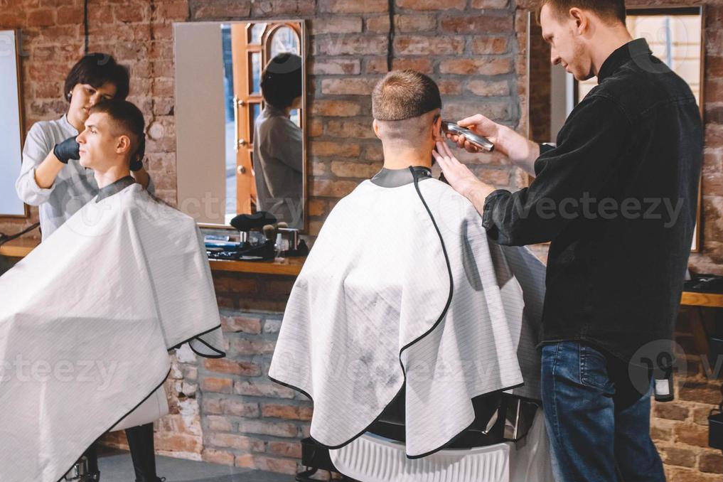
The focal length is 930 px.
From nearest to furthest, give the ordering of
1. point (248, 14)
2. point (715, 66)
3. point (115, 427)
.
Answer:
point (115, 427) → point (715, 66) → point (248, 14)

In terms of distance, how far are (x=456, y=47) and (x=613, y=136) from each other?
4.87 ft

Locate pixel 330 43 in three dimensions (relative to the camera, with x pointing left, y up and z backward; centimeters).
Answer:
(12, 74, -349)

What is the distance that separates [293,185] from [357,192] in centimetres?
115

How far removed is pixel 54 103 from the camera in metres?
3.94

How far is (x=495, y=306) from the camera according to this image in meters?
2.21

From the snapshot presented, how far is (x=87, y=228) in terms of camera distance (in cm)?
268

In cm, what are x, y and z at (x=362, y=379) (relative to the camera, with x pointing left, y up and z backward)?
(0, -34, -228)

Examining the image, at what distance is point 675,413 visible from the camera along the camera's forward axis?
3.19 meters

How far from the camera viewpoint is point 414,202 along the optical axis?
2.32 meters

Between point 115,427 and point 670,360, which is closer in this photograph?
point 670,360

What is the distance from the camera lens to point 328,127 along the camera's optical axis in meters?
3.53

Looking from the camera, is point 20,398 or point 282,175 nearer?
point 20,398

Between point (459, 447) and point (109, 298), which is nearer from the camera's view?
point (459, 447)

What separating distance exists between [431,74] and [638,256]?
155 centimetres

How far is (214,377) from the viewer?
381cm

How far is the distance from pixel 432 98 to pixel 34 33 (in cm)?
231

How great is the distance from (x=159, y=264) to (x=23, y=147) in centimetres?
161

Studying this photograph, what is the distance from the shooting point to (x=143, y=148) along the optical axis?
117 inches

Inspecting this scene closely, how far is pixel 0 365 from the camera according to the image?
240cm

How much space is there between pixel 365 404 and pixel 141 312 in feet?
2.45

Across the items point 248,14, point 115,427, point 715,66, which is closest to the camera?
point 115,427

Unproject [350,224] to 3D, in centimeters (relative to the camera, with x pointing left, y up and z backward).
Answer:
(3, 4, -238)
